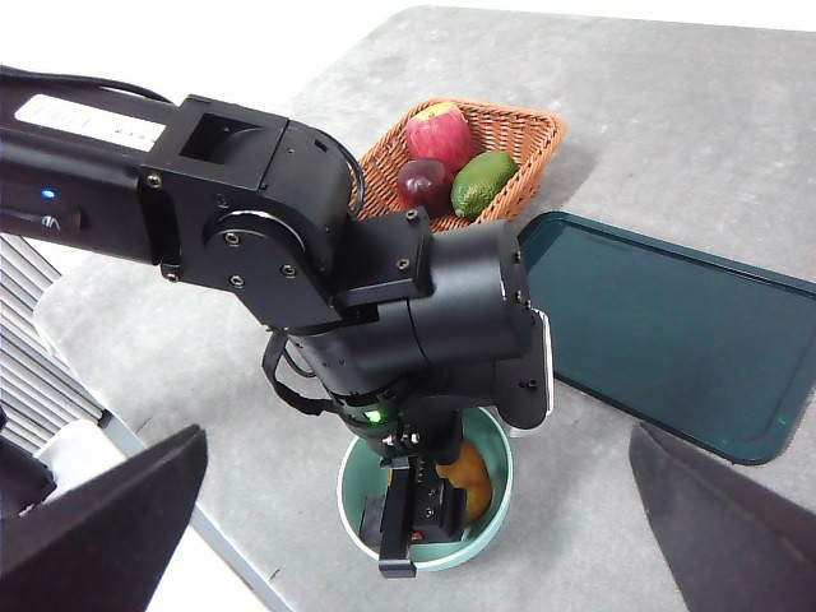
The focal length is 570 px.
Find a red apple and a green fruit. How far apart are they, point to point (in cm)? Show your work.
Red apple: pixel (437, 133), depth ≈ 59.7 cm
Green fruit: pixel (477, 184), depth ≈ 54.8 cm
Gap in the image plane ≈ 7.3 cm
Depth gap = 59.7 - 54.8 = 4.9 cm
Distance = √(gap in the image plane² + depth gap²) = √(7.3² + 4.9²) = 8.8 cm
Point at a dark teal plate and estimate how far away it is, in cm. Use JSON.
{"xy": [695, 341], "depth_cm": 44.3}
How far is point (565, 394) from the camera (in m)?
0.449
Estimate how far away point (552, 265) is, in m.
0.532
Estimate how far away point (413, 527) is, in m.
0.300
